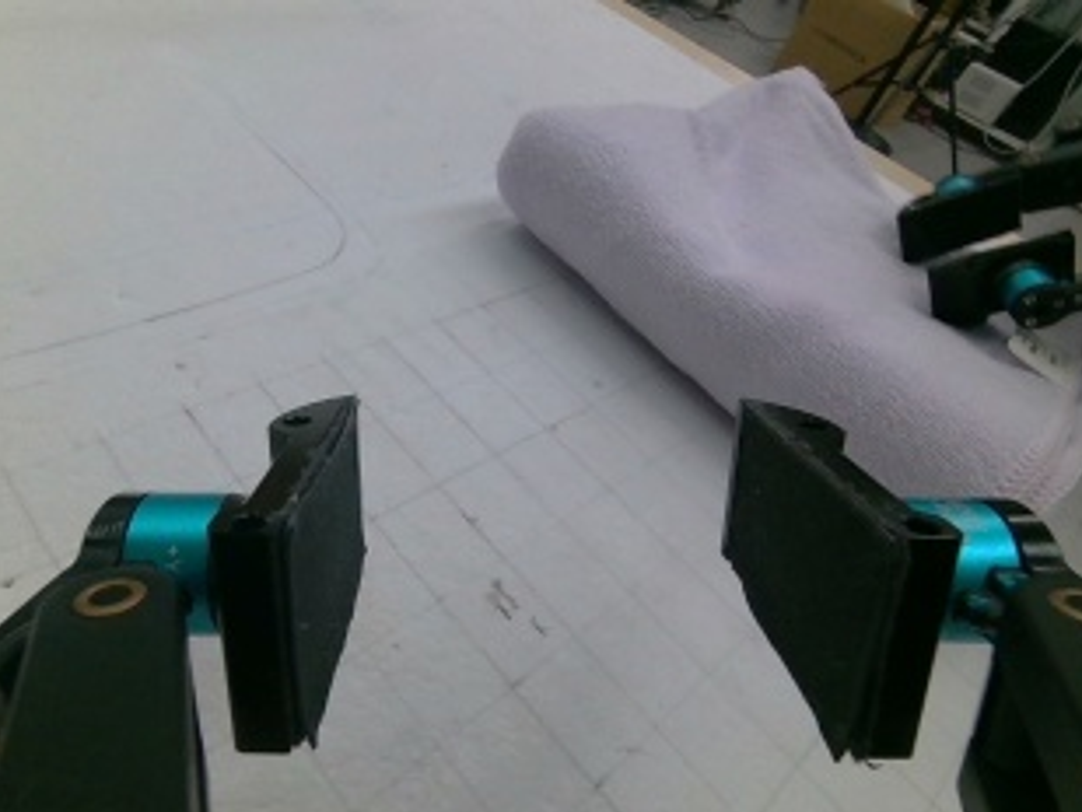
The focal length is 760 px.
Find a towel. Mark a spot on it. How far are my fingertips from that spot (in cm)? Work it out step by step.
Where the fingertips would meet: at (542, 462), depth: about 11.2 cm
Towel: at (761, 246), depth: about 25.1 cm
Forward = object depth - fingertip depth = 25.1 - 11.2 = 13.9 cm
Right of the fingertips: about 8.6 cm
Down from the fingertips: about -6.3 cm
Distance = sqrt(forward^2 + right^2 + down^2) = sqrt(13.9^2 + 8.6^2 + (-6.3)^2) = 17.5 cm
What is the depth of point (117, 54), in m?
0.284
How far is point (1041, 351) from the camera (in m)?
0.237
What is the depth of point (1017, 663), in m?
0.064
